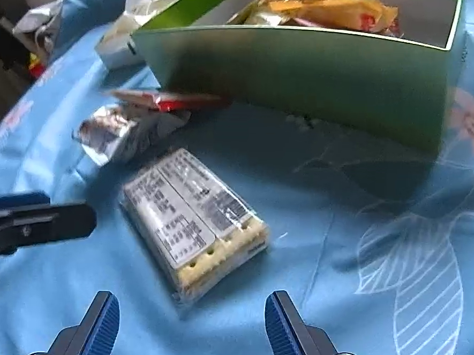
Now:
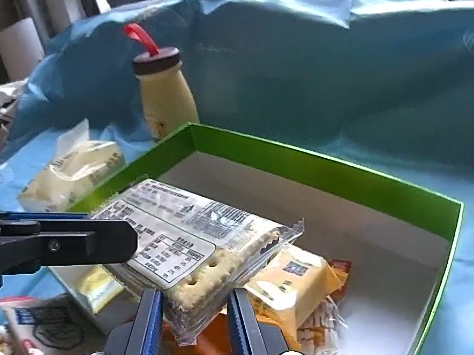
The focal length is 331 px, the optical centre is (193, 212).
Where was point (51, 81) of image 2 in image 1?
out of view
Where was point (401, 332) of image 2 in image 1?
hidden
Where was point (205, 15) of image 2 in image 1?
out of view
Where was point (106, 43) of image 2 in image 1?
out of view
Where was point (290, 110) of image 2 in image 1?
out of view
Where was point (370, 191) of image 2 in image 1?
out of view
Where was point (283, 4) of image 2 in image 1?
out of view
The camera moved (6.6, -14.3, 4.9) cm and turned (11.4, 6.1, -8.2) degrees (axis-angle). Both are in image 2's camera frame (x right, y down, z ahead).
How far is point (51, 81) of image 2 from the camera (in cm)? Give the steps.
Match in image 1: out of view, so can't triangulate
Depth by eye ≈ 65.9 cm
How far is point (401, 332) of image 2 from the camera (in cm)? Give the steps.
Match in image 1: hidden, so can't triangulate
Depth by eye ≈ 18.5 cm
